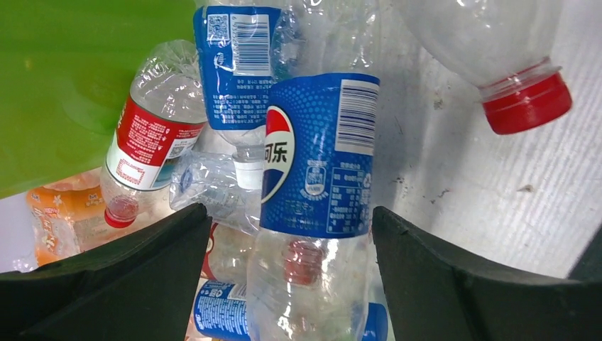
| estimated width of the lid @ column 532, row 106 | 1.8 cm |
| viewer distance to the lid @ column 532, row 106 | 13.0 cm |
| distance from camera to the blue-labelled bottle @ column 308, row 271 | 14.2 cm |
